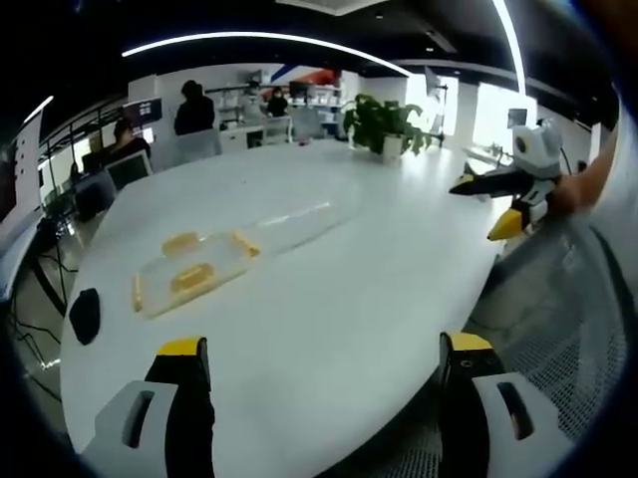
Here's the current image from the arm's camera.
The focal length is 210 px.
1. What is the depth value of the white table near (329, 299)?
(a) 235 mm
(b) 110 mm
a
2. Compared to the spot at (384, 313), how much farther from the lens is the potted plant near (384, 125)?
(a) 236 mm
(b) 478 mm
b
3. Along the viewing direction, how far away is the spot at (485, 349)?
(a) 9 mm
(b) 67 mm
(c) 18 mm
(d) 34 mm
b
